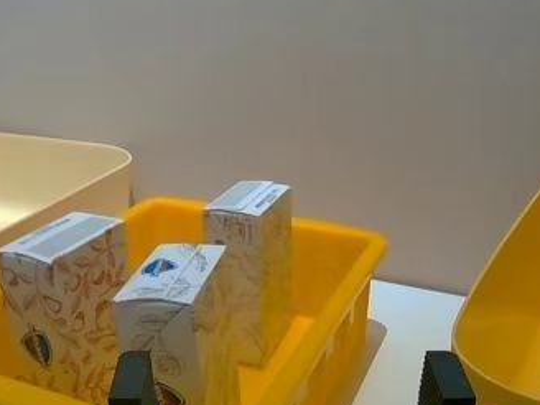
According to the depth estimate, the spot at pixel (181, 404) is 27cm from the camera.
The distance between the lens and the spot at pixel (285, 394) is 26cm.
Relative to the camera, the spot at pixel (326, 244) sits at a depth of 43cm.
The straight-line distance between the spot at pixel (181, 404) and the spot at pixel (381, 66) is 30cm.
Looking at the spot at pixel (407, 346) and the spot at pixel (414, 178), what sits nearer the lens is the spot at pixel (407, 346).
